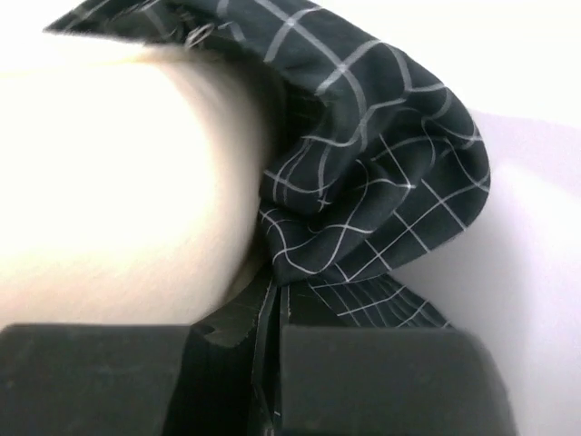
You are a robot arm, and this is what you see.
Query: Which of these two is further from the camera: point column 264, row 301, point column 301, row 333?
Result: Point column 264, row 301.
Query: Which is farther from the spot the photo was taken from, point column 295, row 199 or point column 172, row 355?
Result: Point column 295, row 199.
Query: what is distance of point column 97, row 421 to the camera
A rough figure will do. Spell it out.
Result: One inch.
Query: Tell me if point column 271, row 213 is nearer to the camera than 3 inches. Return a boolean.
Result: False
